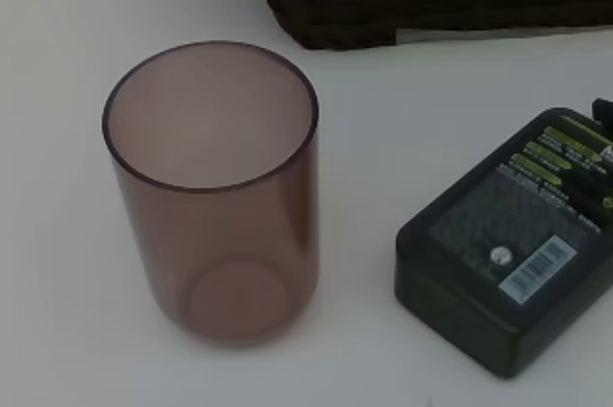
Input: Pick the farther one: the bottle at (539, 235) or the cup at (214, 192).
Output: bottle
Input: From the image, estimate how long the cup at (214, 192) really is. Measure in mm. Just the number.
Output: 108
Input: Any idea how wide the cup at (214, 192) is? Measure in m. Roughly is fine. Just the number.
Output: 0.07
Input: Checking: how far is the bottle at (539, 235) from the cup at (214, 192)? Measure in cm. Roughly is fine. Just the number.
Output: 13
